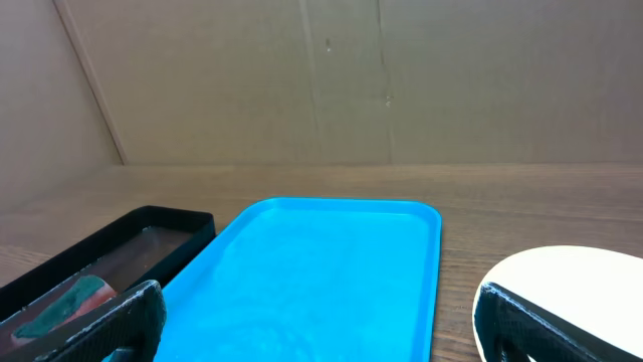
Q1. Checking: how far is pixel (x=190, y=298) from my camera right now, in cm? Answer in a sentence.
A1. Pixel (x=190, y=298) has a depth from the camera of 38.1 cm.

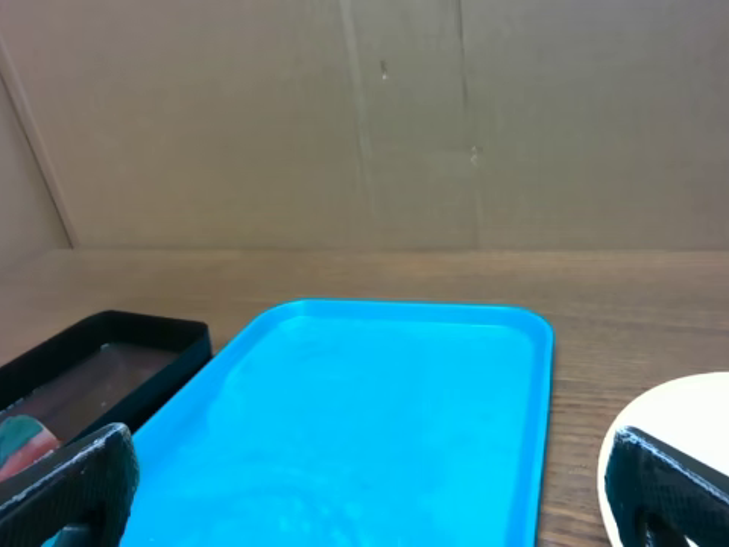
Q2. Checking: how far is pixel (x=705, y=32) from my camera right now, in cm? Answer in a sentence.
A2. Pixel (x=705, y=32) has a depth from the camera of 45.1 cm.

